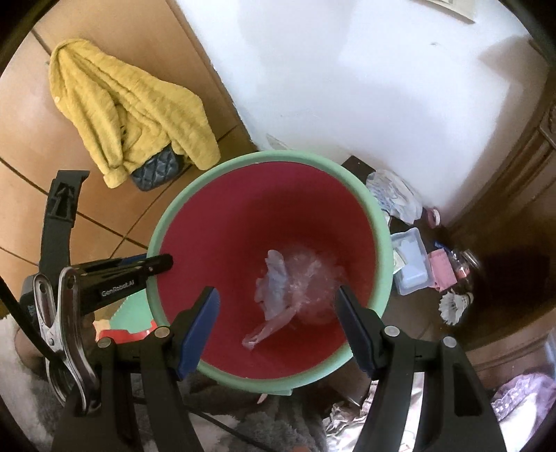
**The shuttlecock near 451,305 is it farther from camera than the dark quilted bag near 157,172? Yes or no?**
no

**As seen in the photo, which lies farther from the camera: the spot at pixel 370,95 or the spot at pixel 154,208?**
the spot at pixel 154,208

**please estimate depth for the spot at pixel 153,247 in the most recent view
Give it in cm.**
20.6 centimeters

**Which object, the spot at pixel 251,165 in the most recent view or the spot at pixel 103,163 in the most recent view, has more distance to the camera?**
the spot at pixel 103,163 in the most recent view

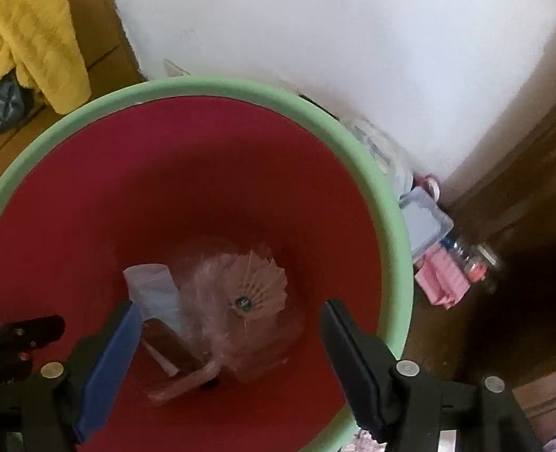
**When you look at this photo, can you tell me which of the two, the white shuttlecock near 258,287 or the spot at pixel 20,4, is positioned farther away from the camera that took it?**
the spot at pixel 20,4

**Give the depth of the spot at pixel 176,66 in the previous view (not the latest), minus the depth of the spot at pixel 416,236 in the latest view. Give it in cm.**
13.6 centimeters

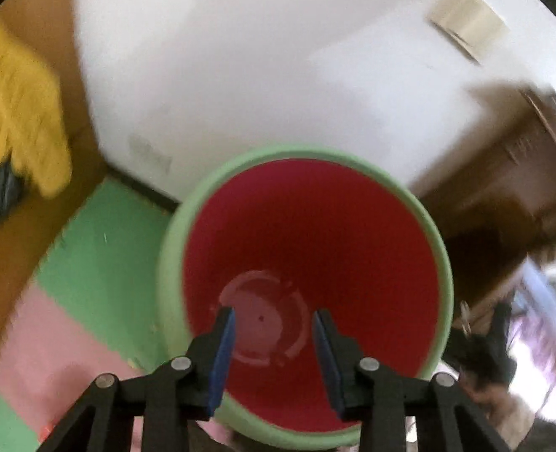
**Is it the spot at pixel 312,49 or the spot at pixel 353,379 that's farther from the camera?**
the spot at pixel 312,49

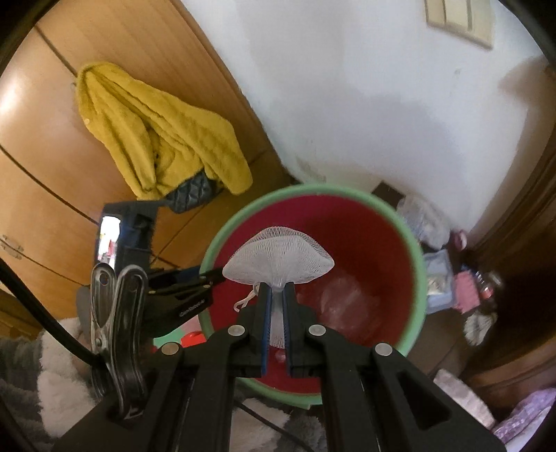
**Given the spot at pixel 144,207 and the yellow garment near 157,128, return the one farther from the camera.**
the yellow garment near 157,128

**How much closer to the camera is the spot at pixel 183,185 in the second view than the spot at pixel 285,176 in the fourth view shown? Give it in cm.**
103.7 centimeters

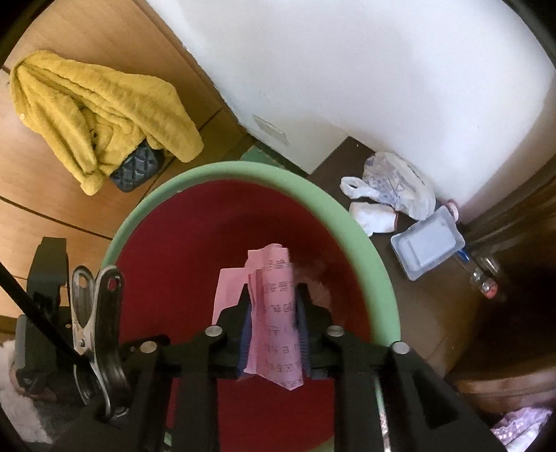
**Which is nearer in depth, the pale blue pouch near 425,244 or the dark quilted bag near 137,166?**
the pale blue pouch

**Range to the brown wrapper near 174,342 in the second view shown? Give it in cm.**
31.0 centimeters

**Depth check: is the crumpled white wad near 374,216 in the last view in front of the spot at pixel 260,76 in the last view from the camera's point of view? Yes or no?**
yes

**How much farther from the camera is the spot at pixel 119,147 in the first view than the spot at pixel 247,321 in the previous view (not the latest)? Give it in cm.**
42.7 centimeters

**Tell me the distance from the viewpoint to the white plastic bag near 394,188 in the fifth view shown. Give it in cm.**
28.2 centimeters

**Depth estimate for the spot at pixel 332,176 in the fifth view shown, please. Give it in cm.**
39.7 centimeters

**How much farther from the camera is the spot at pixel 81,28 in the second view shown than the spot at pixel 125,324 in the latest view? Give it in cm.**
50.1 centimeters

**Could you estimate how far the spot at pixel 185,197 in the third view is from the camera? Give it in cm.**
79.9 centimeters

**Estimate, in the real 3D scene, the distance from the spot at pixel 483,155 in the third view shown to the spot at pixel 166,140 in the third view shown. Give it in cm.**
70.8 centimeters

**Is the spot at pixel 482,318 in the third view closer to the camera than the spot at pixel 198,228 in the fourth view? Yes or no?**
yes

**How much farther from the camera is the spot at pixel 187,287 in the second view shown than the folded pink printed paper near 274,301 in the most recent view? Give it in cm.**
20.7 centimeters

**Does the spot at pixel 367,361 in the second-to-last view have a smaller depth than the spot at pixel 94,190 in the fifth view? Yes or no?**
yes

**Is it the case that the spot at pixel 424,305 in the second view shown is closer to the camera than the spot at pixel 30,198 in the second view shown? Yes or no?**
no

